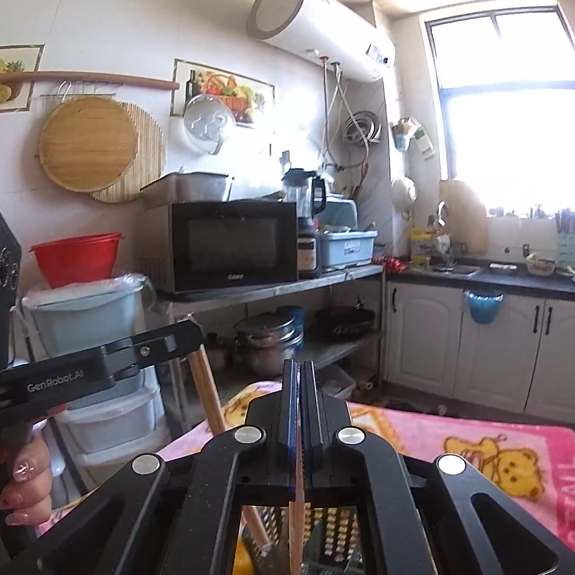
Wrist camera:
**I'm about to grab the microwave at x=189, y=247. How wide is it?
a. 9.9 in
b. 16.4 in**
a.

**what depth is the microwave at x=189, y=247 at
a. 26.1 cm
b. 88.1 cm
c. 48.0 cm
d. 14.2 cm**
b.

